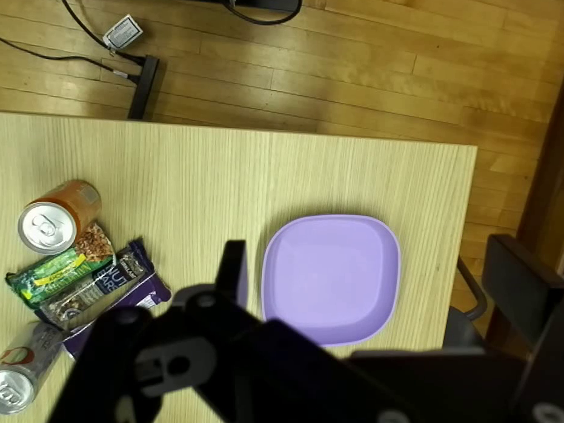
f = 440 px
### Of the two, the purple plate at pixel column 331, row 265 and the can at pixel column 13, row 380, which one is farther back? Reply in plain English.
Checking the purple plate at pixel column 331, row 265 against the can at pixel column 13, row 380, the farther from the camera turns out to be the purple plate.

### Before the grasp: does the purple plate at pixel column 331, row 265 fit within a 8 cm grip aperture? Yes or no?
no

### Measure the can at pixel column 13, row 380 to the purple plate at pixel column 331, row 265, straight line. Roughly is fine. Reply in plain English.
The real-world distance between the can at pixel column 13, row 380 and the purple plate at pixel column 331, row 265 is approximately 0.38 m.

